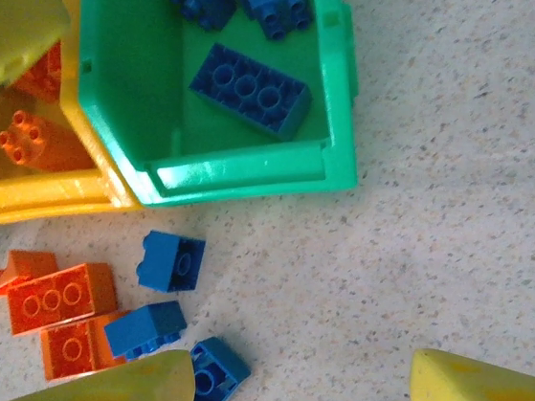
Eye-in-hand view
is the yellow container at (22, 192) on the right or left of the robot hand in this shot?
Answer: left
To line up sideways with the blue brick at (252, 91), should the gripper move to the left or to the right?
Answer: left
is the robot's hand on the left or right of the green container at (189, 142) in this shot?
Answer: right
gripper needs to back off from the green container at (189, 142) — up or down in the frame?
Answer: down
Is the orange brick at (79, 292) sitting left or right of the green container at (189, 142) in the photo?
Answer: left
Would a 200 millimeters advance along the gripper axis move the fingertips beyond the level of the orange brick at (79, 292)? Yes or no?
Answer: yes
